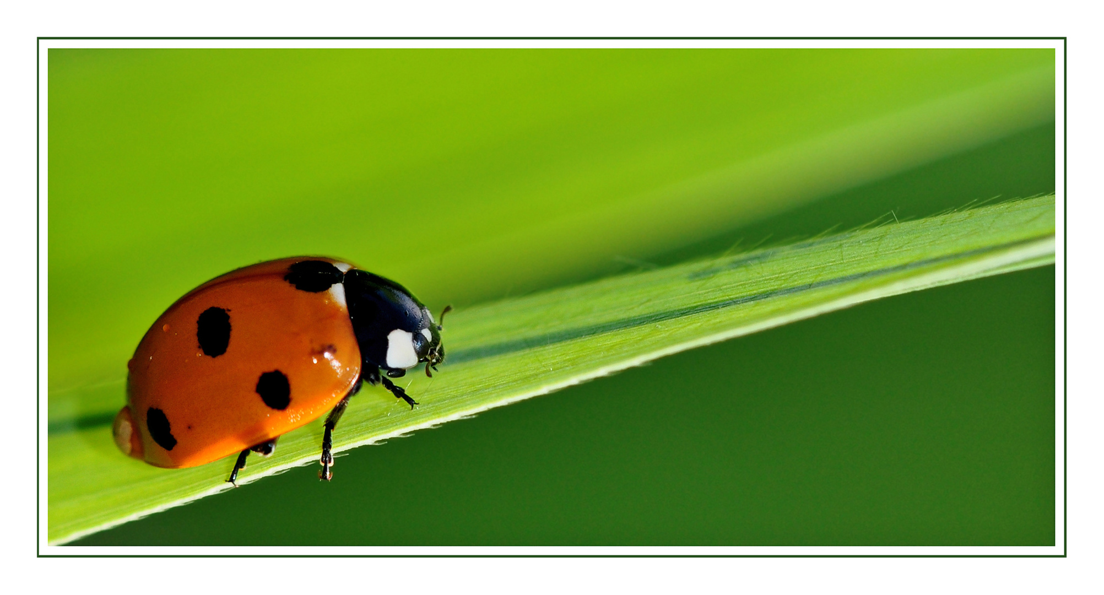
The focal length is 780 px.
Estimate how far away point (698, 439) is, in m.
0.019
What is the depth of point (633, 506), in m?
0.019
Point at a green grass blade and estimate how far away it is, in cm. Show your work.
Location: (574, 342)
Edge pixels: (57, 489), (1053, 211)
Apparent size = √((1053 - 57)² + (489 - 211)²) = 1034 px
Actual size ≈ 2.2 cm
Depth = focal length × actual size / apparent size = 780 × 2.2 / 1034 = 1.7 cm
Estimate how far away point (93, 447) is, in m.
0.019
